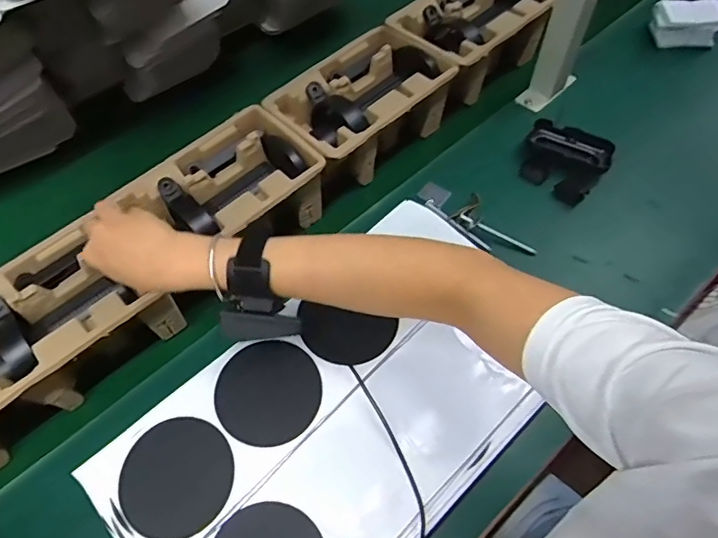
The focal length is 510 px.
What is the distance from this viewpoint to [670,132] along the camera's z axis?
3.438 ft

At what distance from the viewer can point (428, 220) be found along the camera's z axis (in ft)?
1.782

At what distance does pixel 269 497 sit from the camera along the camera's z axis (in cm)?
41.3

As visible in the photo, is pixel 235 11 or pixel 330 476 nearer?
pixel 330 476

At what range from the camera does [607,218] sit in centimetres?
65.4

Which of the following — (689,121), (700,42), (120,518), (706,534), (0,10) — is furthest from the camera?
(689,121)

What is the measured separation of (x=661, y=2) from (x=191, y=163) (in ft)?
2.365

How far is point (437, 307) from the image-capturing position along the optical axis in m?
0.385

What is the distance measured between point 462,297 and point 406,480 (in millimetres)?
167

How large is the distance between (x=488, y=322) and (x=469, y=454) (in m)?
0.161

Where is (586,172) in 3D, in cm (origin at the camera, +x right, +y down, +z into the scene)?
(28.8, -12.3, 66.3)

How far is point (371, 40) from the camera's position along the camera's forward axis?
2.271 feet

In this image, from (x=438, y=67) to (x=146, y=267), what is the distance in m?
0.463

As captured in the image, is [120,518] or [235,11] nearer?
[120,518]

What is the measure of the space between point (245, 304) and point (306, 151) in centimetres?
24.1

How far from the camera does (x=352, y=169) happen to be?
2.140ft

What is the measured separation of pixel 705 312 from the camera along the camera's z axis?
0.831 m

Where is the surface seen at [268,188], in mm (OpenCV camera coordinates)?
(-103, -92, 569)

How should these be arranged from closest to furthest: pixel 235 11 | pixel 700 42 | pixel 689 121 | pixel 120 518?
pixel 120 518, pixel 700 42, pixel 235 11, pixel 689 121

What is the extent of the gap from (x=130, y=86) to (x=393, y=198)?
0.464 m

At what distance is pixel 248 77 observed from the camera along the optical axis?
0.858 meters

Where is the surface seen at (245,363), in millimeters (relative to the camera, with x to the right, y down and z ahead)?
(-106, 88, 463)

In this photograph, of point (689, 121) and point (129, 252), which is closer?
point (129, 252)
